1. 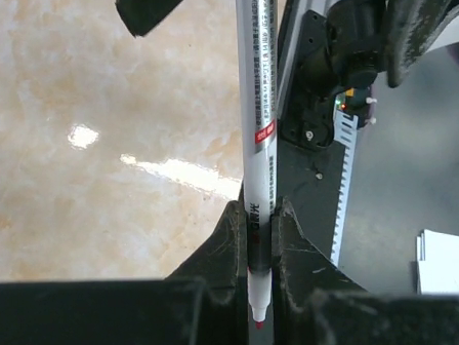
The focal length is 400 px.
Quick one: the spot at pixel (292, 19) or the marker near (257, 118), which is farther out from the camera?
spot at pixel (292, 19)

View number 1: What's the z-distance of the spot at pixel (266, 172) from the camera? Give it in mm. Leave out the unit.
119

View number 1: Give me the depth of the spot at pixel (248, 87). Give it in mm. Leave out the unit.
108

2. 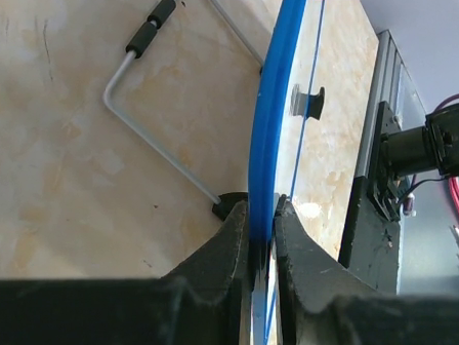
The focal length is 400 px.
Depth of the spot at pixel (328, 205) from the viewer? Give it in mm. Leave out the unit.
410

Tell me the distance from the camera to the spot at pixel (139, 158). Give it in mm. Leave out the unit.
239

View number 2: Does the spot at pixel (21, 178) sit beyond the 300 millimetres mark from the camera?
Nope

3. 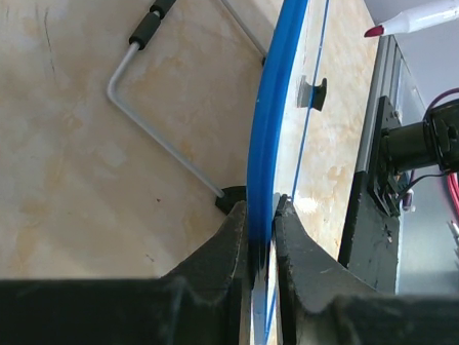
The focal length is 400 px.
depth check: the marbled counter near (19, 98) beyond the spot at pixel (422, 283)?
Nope

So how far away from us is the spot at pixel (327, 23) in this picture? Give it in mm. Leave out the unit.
496

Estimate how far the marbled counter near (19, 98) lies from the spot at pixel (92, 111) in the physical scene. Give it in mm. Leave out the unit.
36

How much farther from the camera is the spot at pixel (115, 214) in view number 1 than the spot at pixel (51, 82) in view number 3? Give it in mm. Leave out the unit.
195

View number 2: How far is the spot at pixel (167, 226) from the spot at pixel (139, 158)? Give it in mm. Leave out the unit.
44

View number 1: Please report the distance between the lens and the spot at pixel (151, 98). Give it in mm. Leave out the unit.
434

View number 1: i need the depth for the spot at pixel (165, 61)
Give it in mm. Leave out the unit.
448

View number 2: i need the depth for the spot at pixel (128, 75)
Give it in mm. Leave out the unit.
246

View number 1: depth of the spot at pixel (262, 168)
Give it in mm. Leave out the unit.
118

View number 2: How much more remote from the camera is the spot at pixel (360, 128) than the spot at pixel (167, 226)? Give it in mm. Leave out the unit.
281

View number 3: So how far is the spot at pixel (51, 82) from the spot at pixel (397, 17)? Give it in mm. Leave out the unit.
160

